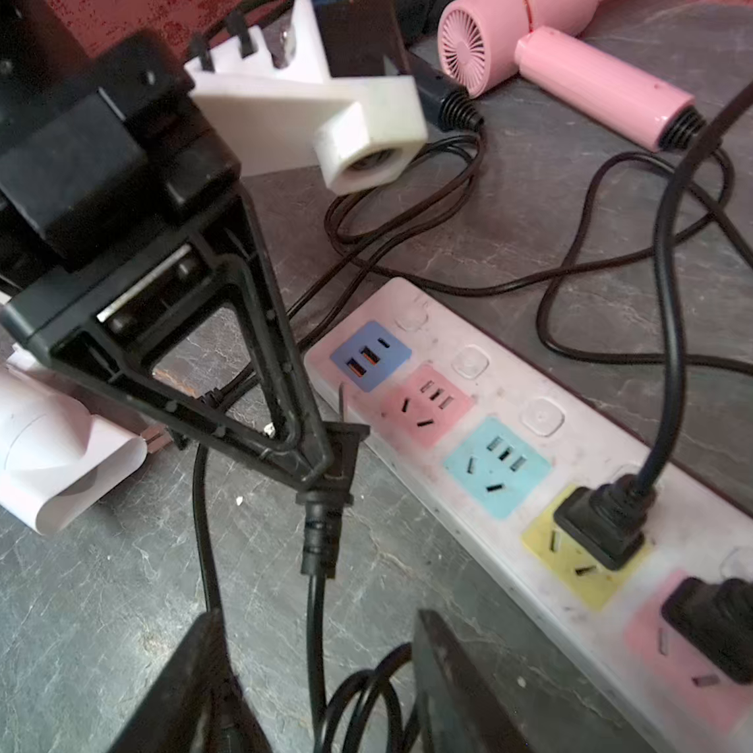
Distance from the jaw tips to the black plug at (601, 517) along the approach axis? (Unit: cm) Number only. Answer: 5.7
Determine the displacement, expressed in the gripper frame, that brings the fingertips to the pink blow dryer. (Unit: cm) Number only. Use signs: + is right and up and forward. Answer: 13.1, 16.0, 35.1
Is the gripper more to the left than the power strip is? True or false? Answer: true
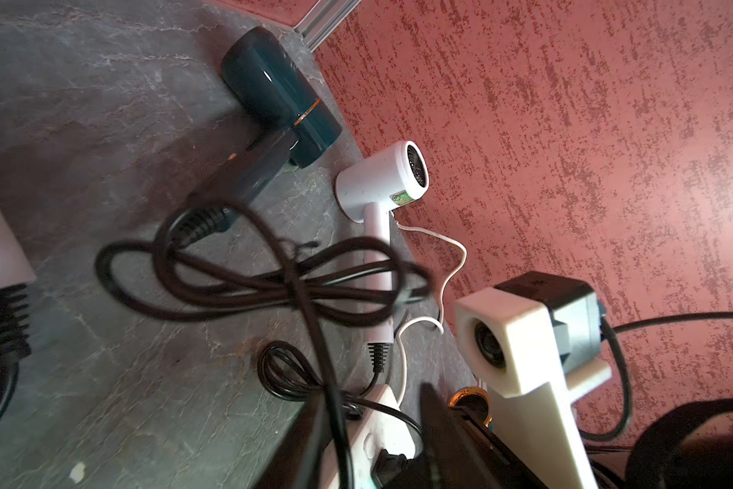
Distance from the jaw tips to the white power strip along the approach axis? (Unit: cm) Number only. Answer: 9.6
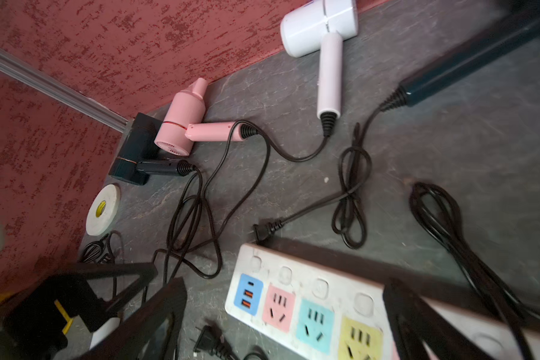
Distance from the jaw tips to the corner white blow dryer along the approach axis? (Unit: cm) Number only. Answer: 31.4
